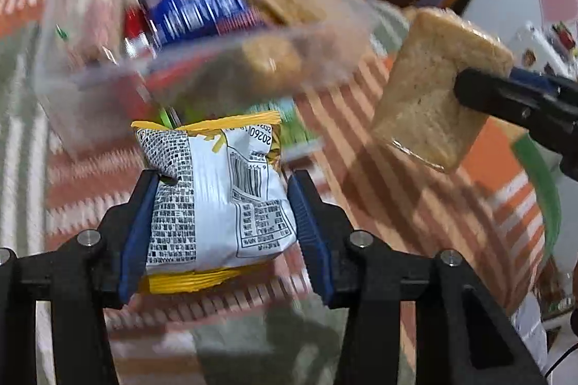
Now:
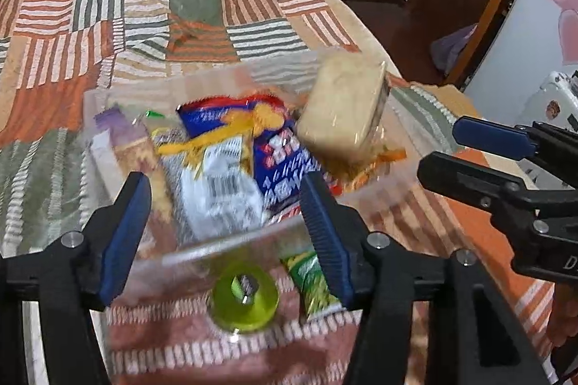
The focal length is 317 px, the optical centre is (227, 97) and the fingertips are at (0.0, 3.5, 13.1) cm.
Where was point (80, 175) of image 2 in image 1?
[44, 57]
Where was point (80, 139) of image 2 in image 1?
[48, 30]
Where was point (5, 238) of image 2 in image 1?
out of view
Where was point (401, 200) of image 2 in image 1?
[351, 81]
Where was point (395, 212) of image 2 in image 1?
[344, 91]
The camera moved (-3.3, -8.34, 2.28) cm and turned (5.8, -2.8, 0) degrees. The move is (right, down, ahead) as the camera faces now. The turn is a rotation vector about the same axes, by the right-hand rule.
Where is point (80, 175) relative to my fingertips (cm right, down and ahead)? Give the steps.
Match in image 1: (44, 57)
Lens distortion: too large to triangulate
Depth ≈ 26.7 cm
Right of the camera ≈ -13.8 cm
Down from the camera ≈ 7.3 cm
Offset = (right, down, depth) - fingertips = (-13.8, 7.3, 26.7) - (0.0, 3.5, 13.1) = (-13.8, 3.8, 13.6) cm
Would closing now pinch that exact spot? no
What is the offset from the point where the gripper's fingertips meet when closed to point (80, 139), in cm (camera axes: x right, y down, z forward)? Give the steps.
Match in image 1: (48, 30)
Lens distortion: too large to triangulate
Depth ≈ 29.5 cm
Right of the camera ≈ -15.0 cm
Down from the camera ≈ 4.2 cm
Offset = (right, down, depth) - fingertips = (-15.0, 4.2, 29.5) - (0.0, 3.5, 13.1) = (-15.0, 0.7, 16.4) cm
Would closing now pinch that exact spot? no
